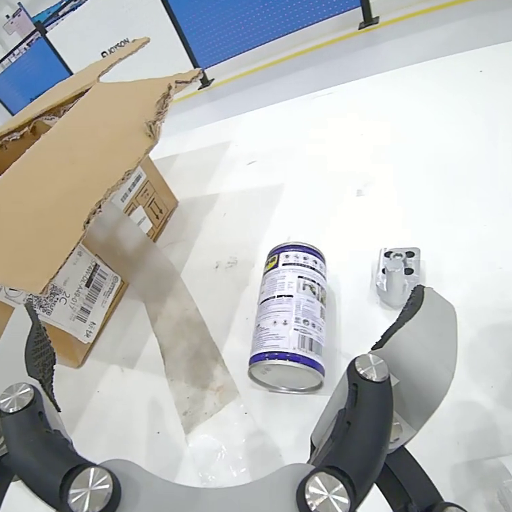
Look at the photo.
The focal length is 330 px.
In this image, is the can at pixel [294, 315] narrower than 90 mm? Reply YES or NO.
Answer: YES
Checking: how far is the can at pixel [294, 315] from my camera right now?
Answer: 19.7 cm
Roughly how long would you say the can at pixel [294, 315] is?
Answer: 10.1 cm
